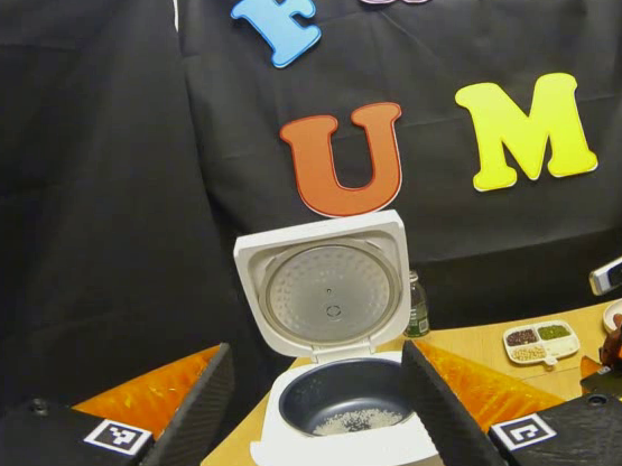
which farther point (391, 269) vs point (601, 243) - point (601, 243)
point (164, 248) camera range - 83 cm
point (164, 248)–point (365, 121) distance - 61 cm
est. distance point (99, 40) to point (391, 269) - 89 cm
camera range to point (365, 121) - 82 cm
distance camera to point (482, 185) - 74 cm
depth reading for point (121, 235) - 75 cm
